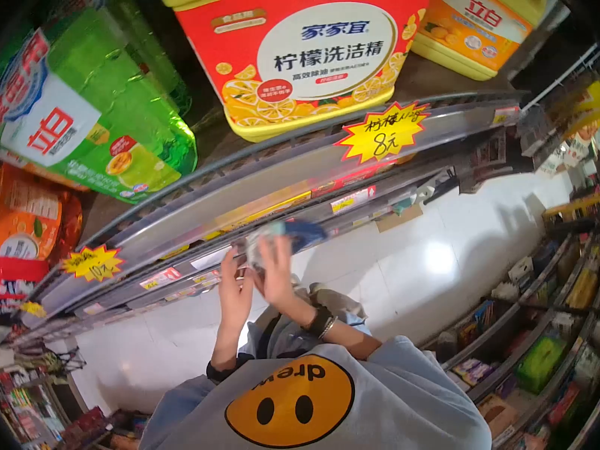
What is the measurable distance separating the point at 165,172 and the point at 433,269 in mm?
1707

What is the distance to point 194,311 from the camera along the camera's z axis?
4.642 feet

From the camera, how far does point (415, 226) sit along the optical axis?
1.46 meters

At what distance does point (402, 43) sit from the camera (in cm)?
10.5

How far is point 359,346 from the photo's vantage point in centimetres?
36.6

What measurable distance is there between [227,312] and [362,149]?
320mm

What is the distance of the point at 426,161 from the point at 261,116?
1.348 feet

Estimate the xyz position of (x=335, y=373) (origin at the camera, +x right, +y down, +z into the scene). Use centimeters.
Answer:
(4.8, 19.8, 26.1)

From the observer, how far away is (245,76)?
105 mm

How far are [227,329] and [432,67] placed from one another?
51.1 centimetres

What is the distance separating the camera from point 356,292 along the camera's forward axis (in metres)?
1.42

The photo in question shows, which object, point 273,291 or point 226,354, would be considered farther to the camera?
point 273,291

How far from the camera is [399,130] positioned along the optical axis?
0.20 meters

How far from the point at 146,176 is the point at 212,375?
1.142 ft

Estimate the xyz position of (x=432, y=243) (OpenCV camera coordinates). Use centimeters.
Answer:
(93.9, 12.6, 144.7)

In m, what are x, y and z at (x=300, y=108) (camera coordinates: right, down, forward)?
(0.000, -0.080, 0.144)

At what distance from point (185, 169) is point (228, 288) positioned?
0.799 ft

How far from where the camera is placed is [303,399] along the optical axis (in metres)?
0.22

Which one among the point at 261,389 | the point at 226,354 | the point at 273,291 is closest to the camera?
the point at 261,389

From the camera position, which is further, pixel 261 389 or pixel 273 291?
pixel 273 291

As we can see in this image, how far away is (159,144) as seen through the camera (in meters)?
0.15

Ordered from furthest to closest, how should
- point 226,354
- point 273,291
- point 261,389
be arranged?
1. point 273,291
2. point 226,354
3. point 261,389
